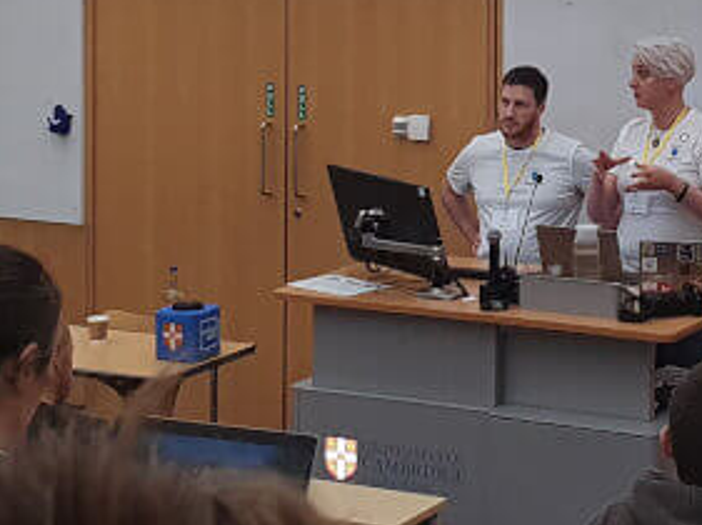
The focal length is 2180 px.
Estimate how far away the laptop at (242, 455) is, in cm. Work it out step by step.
Edge pixels: (145, 434), (314, 461)
Actual size ≈ 32.2 cm
Size in the image = sqrt((314 - 145)^2 + (461 - 434)^2) = 171 px
Distance from the camera = focal length * actual size / size in the image = 2180 * 32.2 / 171 = 410.5 cm
